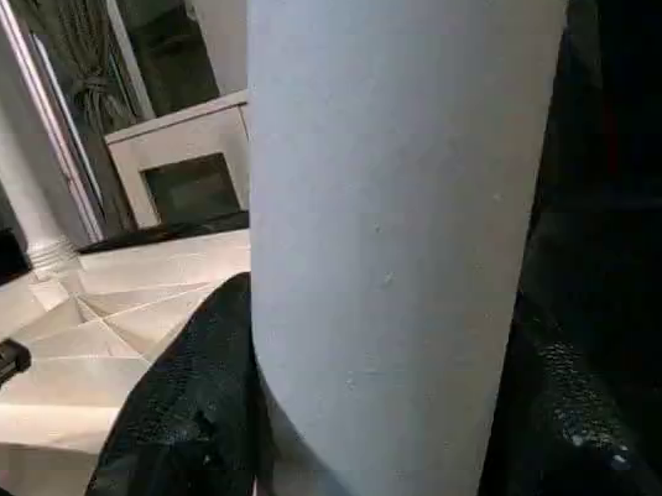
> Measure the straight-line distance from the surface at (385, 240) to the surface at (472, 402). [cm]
2.6 cm
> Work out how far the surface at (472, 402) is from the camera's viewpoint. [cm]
6.3 cm
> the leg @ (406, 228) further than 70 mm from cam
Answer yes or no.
no
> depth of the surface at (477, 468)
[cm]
6.8 cm
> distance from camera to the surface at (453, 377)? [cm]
6.0 cm
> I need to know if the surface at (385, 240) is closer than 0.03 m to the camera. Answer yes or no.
no
